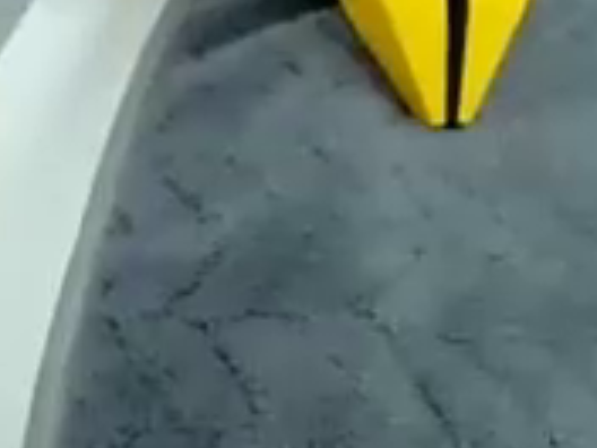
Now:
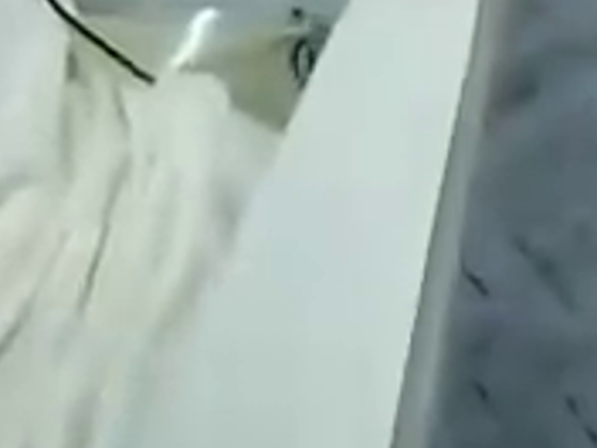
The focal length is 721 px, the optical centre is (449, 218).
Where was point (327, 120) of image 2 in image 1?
[4, 91]
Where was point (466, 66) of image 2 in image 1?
[140, 27]
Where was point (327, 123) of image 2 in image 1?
[3, 94]
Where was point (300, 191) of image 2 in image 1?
out of view
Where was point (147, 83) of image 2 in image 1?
out of view
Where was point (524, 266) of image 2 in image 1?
[153, 203]
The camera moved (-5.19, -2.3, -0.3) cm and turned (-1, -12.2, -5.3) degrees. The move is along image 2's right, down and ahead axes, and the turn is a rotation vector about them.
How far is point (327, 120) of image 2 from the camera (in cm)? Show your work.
In image 1: (4, 91)
Lens distortion: too large to triangulate
Depth by eye ≈ 21.0 cm
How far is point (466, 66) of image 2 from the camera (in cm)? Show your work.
In image 1: (140, 27)
Lens distortion: too large to triangulate
Depth by eye ≈ 22.7 cm
